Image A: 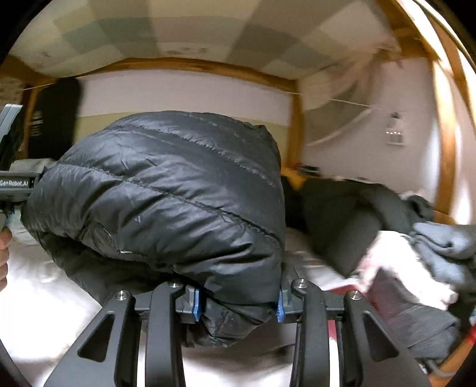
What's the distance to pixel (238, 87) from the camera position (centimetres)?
103.1 centimetres

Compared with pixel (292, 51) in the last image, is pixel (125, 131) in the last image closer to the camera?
yep

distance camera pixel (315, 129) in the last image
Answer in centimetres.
93.3 centimetres

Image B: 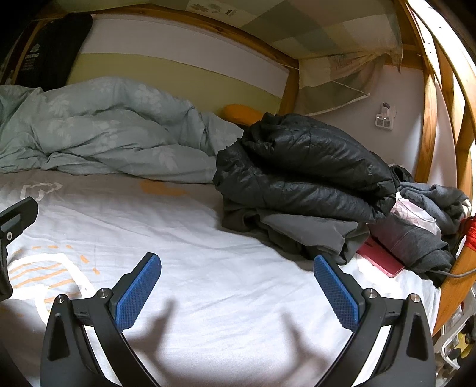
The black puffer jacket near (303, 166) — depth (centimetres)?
23.2 centimetres

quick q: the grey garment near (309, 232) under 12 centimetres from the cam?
nope

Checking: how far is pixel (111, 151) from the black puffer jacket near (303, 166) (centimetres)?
45.7 centimetres

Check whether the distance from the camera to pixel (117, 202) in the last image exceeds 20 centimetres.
yep

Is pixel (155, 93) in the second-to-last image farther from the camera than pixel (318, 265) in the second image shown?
yep

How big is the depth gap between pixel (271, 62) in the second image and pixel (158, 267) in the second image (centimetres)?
94.8 centimetres

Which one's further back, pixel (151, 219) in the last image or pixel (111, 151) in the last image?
pixel (111, 151) in the last image

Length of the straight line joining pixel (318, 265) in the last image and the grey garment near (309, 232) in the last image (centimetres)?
13.3 centimetres

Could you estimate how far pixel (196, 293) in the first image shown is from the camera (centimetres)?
7.4 centimetres

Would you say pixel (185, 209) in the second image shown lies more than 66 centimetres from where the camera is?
nope

